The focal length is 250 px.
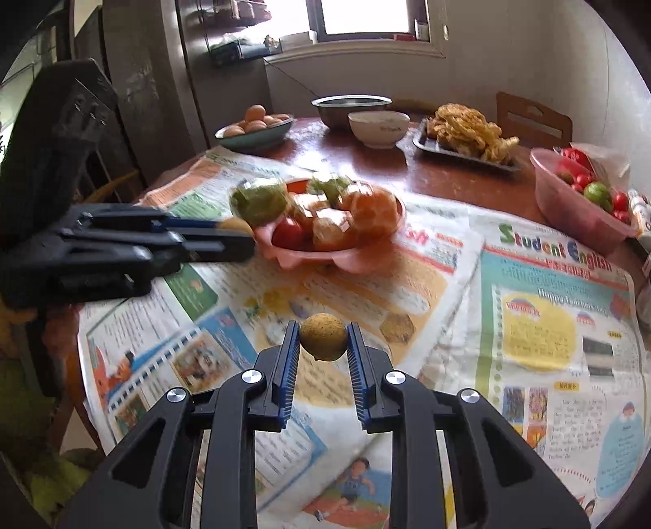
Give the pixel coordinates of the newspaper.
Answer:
(541, 326)

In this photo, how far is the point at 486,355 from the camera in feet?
0.459

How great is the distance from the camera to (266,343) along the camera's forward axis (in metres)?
0.170

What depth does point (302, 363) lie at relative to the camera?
0.514ft

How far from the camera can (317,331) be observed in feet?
0.369

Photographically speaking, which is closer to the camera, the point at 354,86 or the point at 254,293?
the point at 254,293

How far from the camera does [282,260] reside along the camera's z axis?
189 millimetres

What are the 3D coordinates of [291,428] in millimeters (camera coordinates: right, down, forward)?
(-18, 95, 125)

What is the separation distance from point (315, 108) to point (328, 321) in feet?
4.399

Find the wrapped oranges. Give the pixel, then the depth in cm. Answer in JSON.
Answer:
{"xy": [372, 210], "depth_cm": 17.6}

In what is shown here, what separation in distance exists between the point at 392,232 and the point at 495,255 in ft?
0.382

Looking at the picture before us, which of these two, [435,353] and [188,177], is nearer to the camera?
[435,353]

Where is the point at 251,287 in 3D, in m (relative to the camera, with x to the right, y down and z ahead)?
(-0.061, 0.016, 0.208)

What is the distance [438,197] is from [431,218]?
0.190 ft

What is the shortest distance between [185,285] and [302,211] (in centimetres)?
13.4

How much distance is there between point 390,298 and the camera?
18.5 centimetres

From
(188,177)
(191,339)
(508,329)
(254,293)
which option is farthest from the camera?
(188,177)

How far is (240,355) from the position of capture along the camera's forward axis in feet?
0.540

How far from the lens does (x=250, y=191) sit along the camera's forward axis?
0.643 ft
